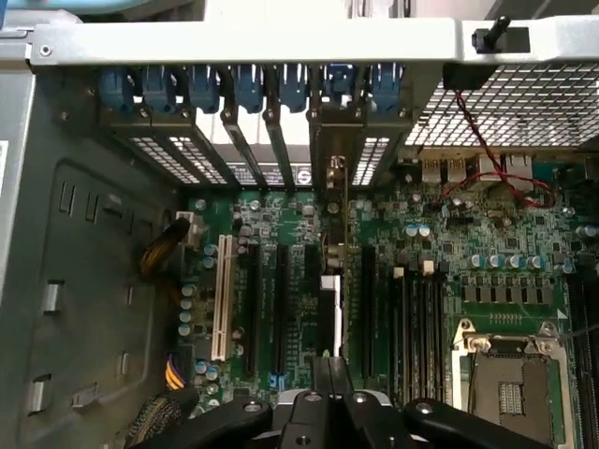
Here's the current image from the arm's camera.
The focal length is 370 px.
Query: Answer this for the image: pixel x=404, y=257 closer to the camera than pixel x=235, y=427? Write 1 for yes and 0 for no.
Result: 0
Query: Answer this for the image: pixel x=330, y=16 closer to the camera than pixel x=387, y=260? Write 1 for yes and 0 for no.
Result: 0
Query: Answer this for the image: pixel x=22, y=247 closer to the camera than pixel x=445, y=222? Write 1 for yes and 0 for no.
Result: 1
Query: what is distance of pixel x=424, y=357 to the camera
Result: 9.8 inches from the camera.
